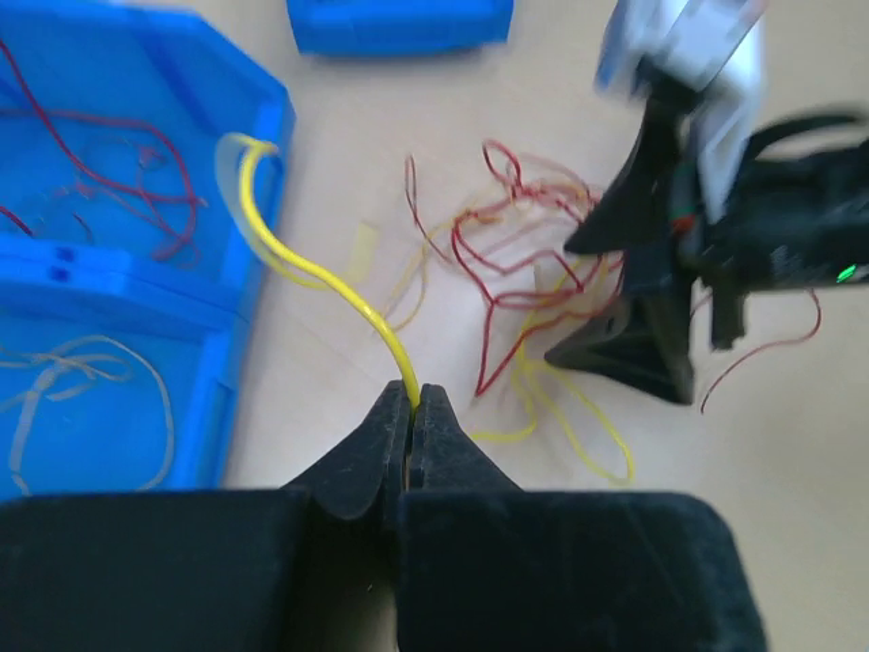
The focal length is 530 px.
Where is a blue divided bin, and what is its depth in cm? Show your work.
Position in the image: (336, 27)
Endpoints: (292, 28), (508, 28)
Apparent size = 508 − 292 = 216 px
True size ≈ 15.0 cm
Distance from the camera = focal length × true size / apparent size = 530 × 15.0 / 216 = 36.8 cm
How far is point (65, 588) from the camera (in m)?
0.03
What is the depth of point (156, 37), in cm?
28.9
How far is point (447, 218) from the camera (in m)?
0.39
